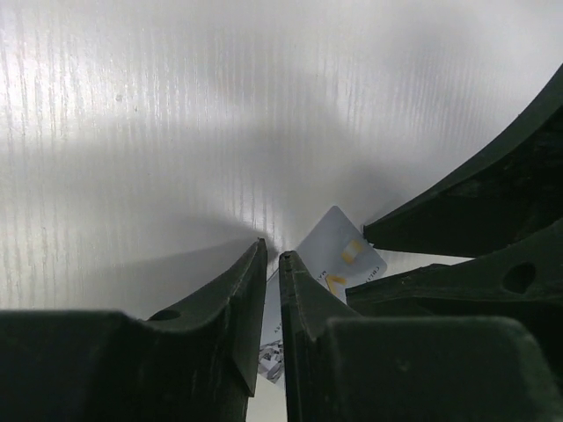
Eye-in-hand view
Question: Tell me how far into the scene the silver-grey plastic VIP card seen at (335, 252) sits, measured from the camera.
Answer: 171 millimetres.

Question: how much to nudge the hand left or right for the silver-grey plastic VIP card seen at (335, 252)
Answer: 32 millimetres to the right.

